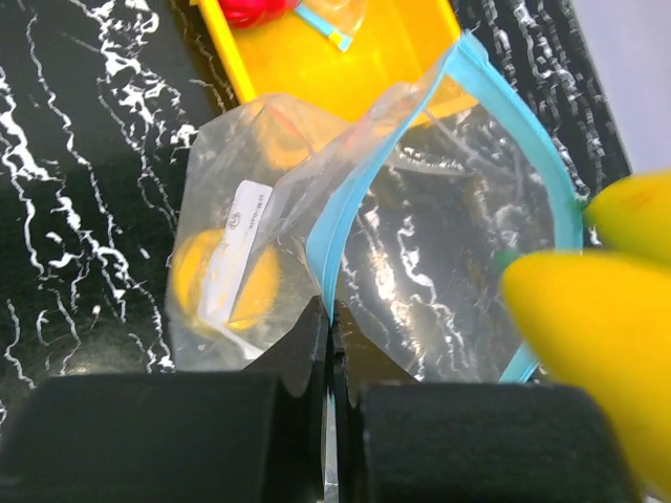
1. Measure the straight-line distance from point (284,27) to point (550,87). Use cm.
36.7 centimeters.
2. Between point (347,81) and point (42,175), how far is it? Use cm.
30.0 centimeters.
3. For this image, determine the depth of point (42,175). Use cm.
33.3 centimeters.
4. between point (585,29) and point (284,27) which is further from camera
Point (585,29).
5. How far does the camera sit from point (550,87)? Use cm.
54.8 centimeters.
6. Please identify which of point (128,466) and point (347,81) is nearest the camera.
Point (128,466).
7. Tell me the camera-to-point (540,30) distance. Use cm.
55.4 centimeters.
